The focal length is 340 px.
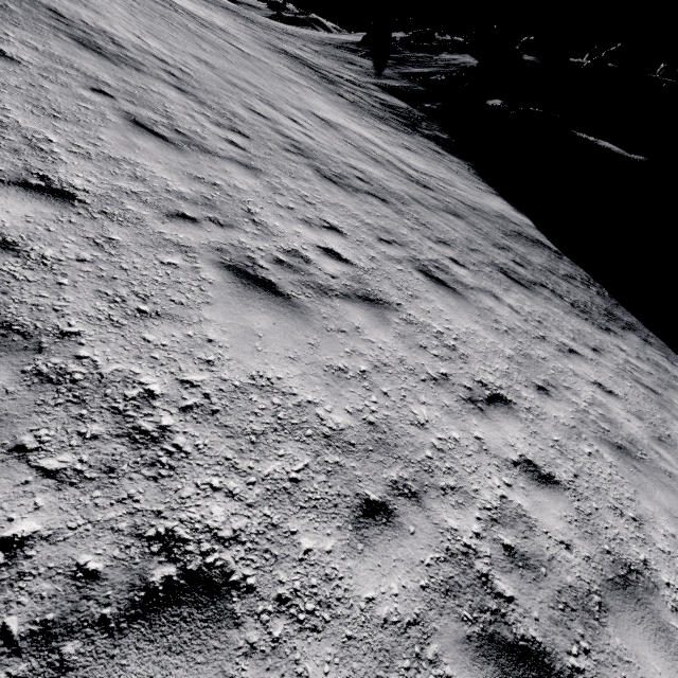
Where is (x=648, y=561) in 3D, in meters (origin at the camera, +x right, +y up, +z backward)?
(3.31, -2.38, -3.62)

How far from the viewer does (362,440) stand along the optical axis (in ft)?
10.1

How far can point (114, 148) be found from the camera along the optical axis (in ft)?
16.1

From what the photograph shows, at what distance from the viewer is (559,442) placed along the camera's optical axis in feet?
15.0

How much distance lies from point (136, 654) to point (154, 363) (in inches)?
69.8

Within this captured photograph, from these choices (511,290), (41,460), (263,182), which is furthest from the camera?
(511,290)

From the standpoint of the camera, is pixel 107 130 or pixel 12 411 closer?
pixel 12 411

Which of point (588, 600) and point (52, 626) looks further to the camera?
point (588, 600)

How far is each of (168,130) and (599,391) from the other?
9.50 m

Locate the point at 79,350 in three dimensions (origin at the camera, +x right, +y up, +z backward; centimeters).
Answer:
(-191, -8, -251)

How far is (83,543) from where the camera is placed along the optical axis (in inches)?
69.7

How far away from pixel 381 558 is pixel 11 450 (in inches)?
94.3

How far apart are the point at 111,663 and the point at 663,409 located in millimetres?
9954

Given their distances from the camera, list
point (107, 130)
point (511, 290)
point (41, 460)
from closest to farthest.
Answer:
point (41, 460), point (107, 130), point (511, 290)

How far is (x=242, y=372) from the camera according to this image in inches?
119

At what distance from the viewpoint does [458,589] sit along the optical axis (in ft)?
8.14

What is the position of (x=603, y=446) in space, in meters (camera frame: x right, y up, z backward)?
(3.90, -1.58, -5.00)

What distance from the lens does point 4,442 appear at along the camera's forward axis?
1.93 meters

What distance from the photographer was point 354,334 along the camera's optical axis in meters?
4.25

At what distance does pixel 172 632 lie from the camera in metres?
1.68

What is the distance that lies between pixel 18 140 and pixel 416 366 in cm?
551

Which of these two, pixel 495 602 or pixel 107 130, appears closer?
pixel 495 602

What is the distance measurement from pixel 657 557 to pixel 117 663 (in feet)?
16.7
